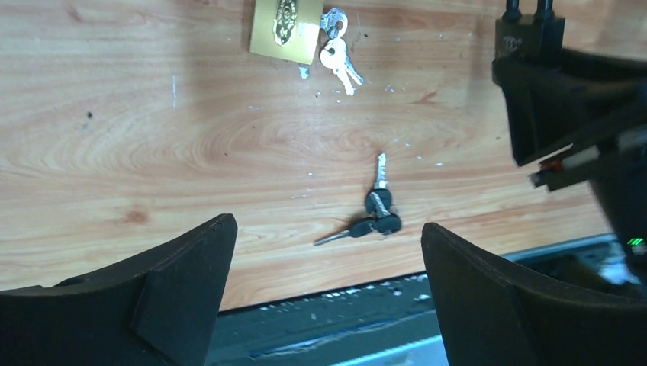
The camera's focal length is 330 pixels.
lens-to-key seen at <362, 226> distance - 321 mm.
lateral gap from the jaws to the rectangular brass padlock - Left: 30 mm.
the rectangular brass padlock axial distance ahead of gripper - 138 mm.
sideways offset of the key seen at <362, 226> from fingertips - Right: 31 mm.
